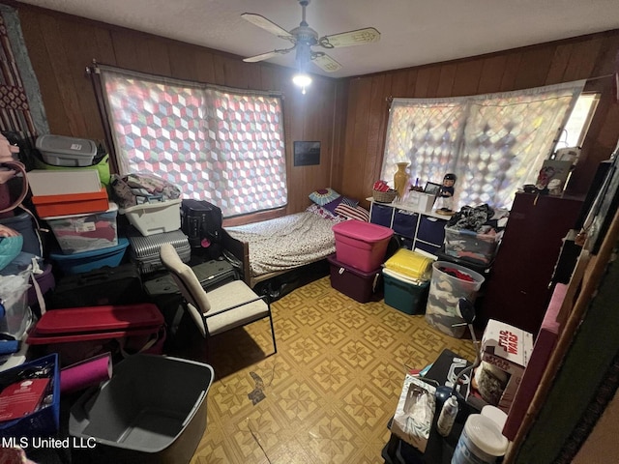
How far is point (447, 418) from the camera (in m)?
0.906
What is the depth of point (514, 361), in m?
0.930
